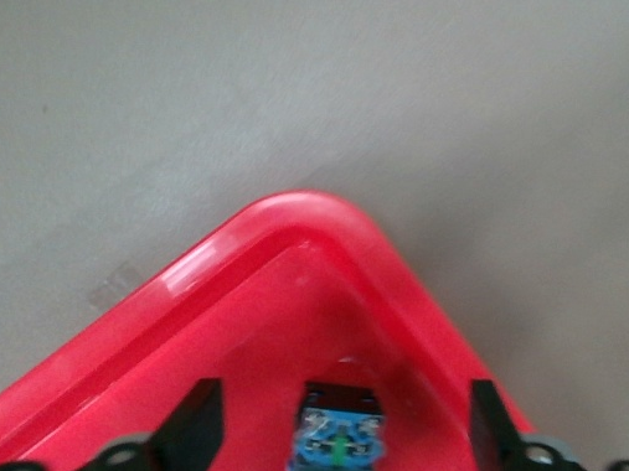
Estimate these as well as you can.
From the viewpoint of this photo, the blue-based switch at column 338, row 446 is 19 cm away.
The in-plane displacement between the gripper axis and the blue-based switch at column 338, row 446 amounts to 1 cm to the left and 4 cm down.
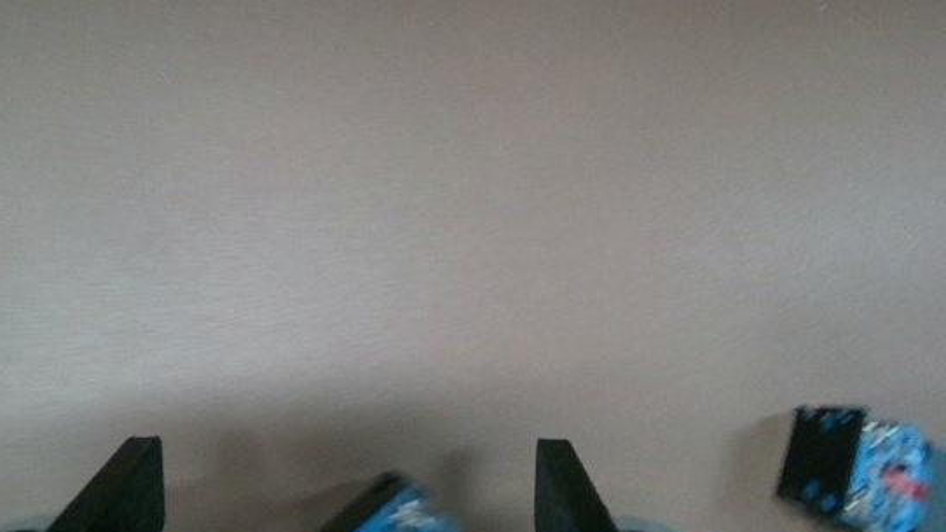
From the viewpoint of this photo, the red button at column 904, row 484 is 20 cm away.
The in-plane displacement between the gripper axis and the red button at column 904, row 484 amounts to 17 cm to the right and 3 cm down.
